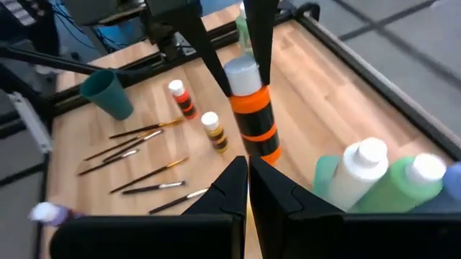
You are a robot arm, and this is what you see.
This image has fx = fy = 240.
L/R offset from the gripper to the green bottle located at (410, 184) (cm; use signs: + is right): +18.6
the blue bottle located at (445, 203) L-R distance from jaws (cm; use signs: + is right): +23.0
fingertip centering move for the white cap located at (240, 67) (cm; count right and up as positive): -0.3, +3.7
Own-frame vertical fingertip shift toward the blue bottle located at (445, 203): down
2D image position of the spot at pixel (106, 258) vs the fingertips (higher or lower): lower
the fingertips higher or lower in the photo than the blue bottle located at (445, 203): higher
